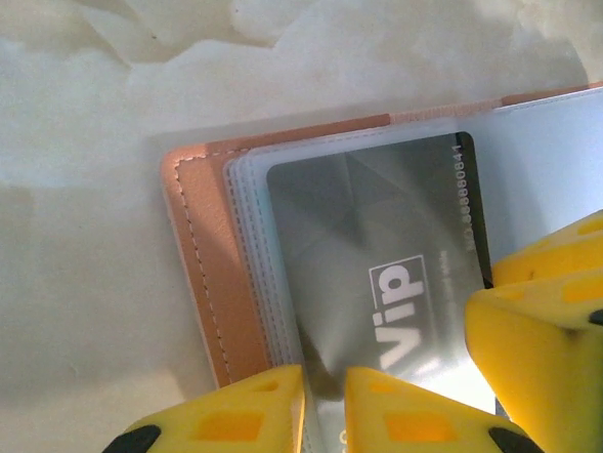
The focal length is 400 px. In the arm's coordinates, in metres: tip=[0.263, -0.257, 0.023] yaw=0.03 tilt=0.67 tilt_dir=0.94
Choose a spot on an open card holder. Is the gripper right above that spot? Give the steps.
Open card holder: at (206, 297)
Going straight down, the gripper lands at: (324, 386)
Offset right in the picture ≈ -0.025 m
Offset up in the picture ≈ 0.021 m
Picture right, in the arm's axes = (cos(yaw), sin(yaw)) = (cos(0.03), sin(0.03)) = (1.000, 0.030)
Picture up, in the arm's axes = (-sin(yaw), cos(yaw)) = (-0.030, 1.000)
Move = offset right × picture right + offset up × picture up = -0.025 × (1.000, 0.030) + 0.021 × (-0.030, 1.000) = (-0.026, 0.020) m
Target = tip + move = (0.263, -0.257) + (-0.026, 0.020) = (0.237, -0.237) m
Distance to move = √((-0.026)² + 0.020²) = 0.033 m
Lined up (within 0.02 m)? 0.033 ≥ 0.02, so no
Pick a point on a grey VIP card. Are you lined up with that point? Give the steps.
Grey VIP card: at (369, 246)
Going straight down, the gripper lands at: (324, 386)
Offset right in the picture ≈ 0.010 m
Offset up in the picture ≈ 0.033 m
Picture right, in the arm's axes = (cos(yaw), sin(yaw)) = (cos(0.03), sin(0.03)) = (1.000, 0.030)
Picture up, in the arm's axes = (-sin(yaw), cos(yaw)) = (-0.030, 1.000)
Move = offset right × picture right + offset up × picture up = 0.010 × (1.000, 0.030) + 0.033 × (-0.030, 1.000) = (0.009, 0.033) m
Target = tip + move = (0.263, -0.257) + (0.009, 0.033) = (0.272, -0.224) m
Distance to move = √(0.009² + 0.033²) = 0.034 m
Lined up (within 0.02 m)? 0.034 ≥ 0.02, so no
